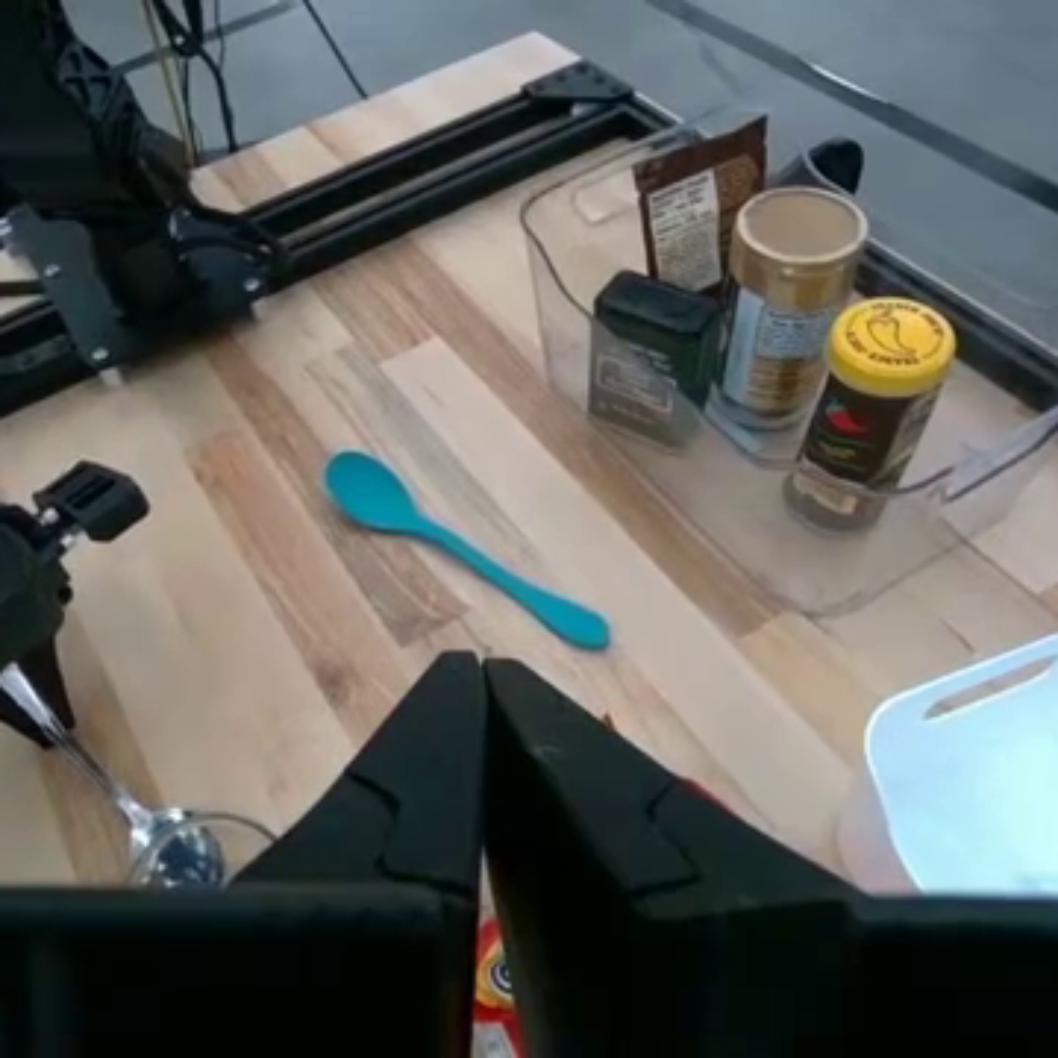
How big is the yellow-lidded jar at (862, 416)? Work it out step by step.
True size: about 11.6 cm
Edges: (818, 525), (910, 302)
Size in the image = sqrt((910 - 818)^2 + (525 - 302)^2) = 241 px
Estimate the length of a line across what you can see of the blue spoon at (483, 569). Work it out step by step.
True size: about 17.8 cm
Edges: (327, 465), (601, 648)
Size in the image = sqrt((601 - 327)^2 + (648 - 465)^2) = 329 px
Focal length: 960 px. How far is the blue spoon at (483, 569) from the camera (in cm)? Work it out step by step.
Depth = focal length * true size / size in the image = 960 * 17.8 / 329 = 51.9 cm
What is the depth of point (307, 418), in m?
0.573
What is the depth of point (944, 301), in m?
0.547
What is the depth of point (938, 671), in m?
0.426
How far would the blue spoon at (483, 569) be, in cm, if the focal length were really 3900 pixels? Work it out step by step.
Depth = focal length * true size / size in the image = 3900 * 17.8 / 329 = 211.0 cm
